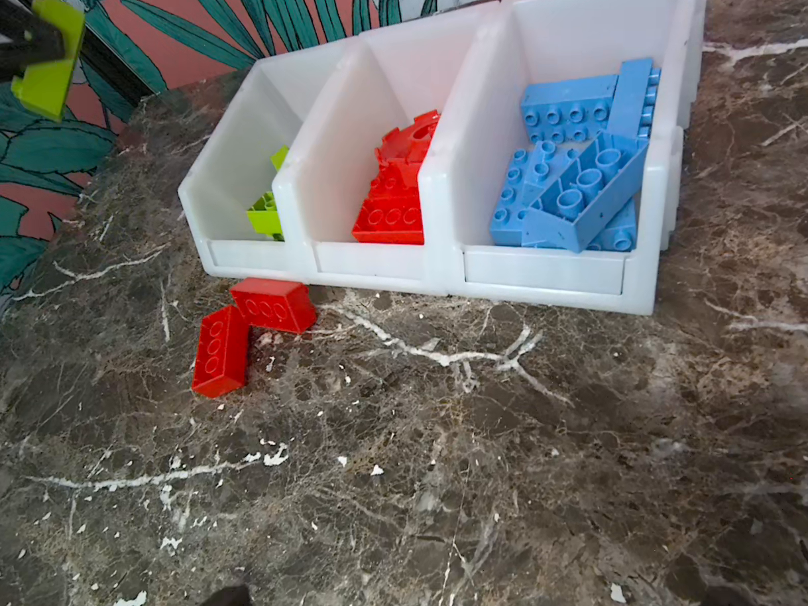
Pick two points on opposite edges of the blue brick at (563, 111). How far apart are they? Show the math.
Actual size: about 6.1 cm
Opposite edges: (522, 117), (611, 106)
Apparent size = sqrt((611 - 522)^2 + (117 - 106)^2) = 90 px
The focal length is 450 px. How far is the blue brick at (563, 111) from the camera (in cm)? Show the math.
Distance = focal length * actual size / apparent size = 450 * 6.1 / 90 = 30.5 cm
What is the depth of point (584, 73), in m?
0.306
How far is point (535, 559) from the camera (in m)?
0.222
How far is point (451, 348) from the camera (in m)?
0.293
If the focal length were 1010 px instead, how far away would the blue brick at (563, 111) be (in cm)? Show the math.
Distance = focal length * actual size / apparent size = 1010 * 6.1 / 90 = 68.5 cm
